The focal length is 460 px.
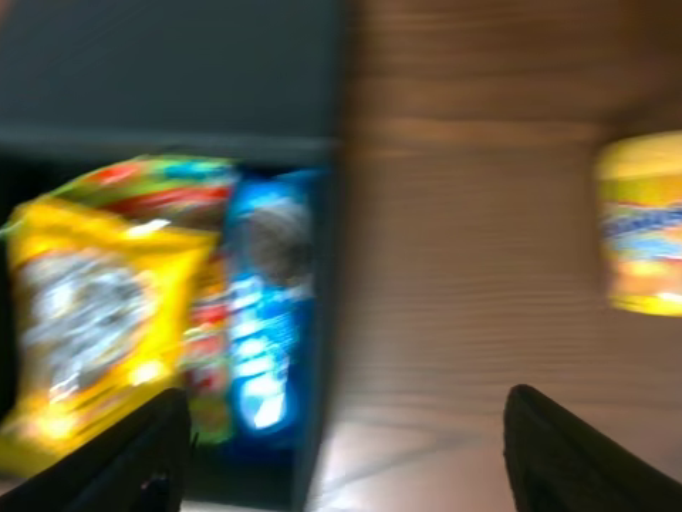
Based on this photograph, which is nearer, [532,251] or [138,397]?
[138,397]

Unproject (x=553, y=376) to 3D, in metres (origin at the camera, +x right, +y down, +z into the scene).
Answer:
(0.135, 0.076, 0.292)

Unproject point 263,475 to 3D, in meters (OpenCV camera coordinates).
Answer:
(-0.042, 0.120, 0.251)

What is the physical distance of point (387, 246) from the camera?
0.296 meters

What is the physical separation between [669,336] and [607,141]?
127 mm

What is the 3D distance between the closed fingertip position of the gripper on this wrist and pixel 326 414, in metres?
0.220

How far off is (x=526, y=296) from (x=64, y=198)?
28.7 cm

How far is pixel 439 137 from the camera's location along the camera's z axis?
29.0cm

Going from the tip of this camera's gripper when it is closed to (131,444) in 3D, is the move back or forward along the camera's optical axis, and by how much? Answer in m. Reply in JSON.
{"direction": "back", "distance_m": 0.025}

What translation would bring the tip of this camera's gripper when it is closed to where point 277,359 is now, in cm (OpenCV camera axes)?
(-3.6, 2.4, 16.7)

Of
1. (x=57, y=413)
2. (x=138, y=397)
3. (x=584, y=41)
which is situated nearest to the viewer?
(x=57, y=413)

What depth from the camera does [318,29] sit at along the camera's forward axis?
9.34 inches

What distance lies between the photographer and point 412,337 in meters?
0.297

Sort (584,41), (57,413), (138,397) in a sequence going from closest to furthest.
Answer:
(57,413)
(138,397)
(584,41)

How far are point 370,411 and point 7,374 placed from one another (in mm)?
218

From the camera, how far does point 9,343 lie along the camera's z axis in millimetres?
266

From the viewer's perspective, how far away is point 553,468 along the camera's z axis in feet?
0.245

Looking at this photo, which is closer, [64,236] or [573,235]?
[64,236]

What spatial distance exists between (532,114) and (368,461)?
24.6 cm

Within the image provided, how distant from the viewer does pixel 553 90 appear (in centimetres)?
28.3

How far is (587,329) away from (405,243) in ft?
0.414

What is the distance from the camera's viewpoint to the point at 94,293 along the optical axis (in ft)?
0.815

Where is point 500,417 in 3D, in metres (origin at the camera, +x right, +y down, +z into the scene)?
(0.103, 0.104, 0.296)

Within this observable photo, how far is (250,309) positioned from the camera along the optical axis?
0.853 feet

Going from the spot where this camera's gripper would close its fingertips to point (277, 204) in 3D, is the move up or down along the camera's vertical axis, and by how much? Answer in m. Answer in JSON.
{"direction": "up", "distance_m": 0.063}

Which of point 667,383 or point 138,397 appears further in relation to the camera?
point 667,383

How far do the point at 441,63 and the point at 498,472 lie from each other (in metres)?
0.264
